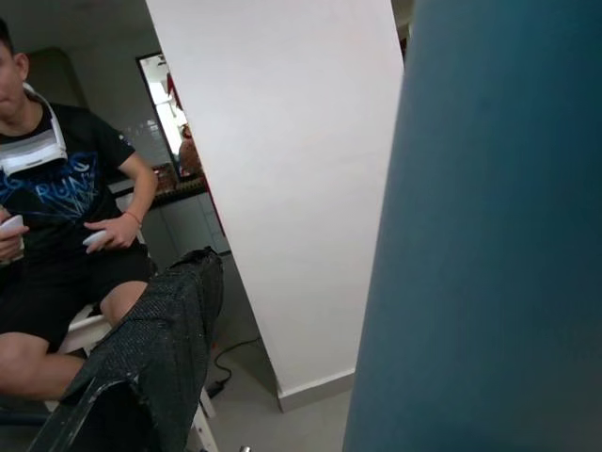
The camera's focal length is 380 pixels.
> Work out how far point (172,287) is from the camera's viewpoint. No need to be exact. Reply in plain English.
Looks like 0.08 metres.
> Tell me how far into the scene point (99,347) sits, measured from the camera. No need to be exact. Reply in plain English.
That's 0.07 metres.
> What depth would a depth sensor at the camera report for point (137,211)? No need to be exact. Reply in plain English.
Close to 1.17 metres.
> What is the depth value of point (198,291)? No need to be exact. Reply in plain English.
I'd say 0.08 metres.
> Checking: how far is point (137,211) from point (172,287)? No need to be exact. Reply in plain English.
About 1.19 metres apart.
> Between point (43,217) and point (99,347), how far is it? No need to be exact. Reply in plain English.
The distance is about 1.21 metres.
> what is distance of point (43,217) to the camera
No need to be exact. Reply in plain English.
Depth: 1.07 metres.
